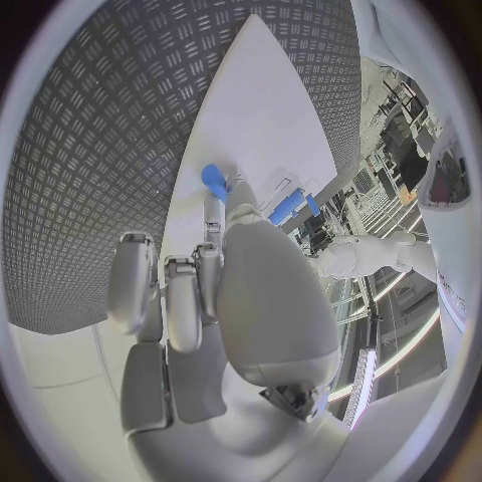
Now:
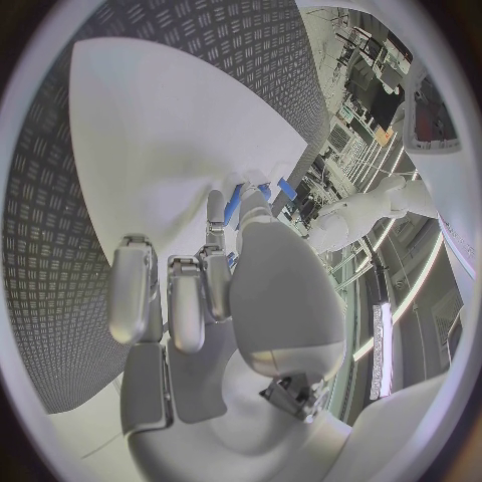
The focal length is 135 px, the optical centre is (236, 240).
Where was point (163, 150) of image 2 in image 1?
[257, 122]
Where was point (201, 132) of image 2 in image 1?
[280, 125]
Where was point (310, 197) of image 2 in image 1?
[324, 228]
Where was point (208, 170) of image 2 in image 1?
[271, 155]
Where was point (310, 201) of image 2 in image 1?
[323, 232]
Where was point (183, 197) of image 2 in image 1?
[248, 165]
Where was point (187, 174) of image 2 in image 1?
[259, 149]
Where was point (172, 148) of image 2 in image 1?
[261, 124]
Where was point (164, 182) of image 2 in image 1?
[245, 145]
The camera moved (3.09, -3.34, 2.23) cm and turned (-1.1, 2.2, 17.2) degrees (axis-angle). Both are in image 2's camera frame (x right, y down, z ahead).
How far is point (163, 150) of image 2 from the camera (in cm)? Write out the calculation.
Match in image 1: (257, 122)
Lens distortion: too large to triangulate
Depth by eye ≈ 6.2 cm
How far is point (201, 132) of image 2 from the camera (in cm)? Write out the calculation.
Match in image 1: (280, 125)
Lens distortion: too large to triangulate
Depth by eye ≈ 7.3 cm
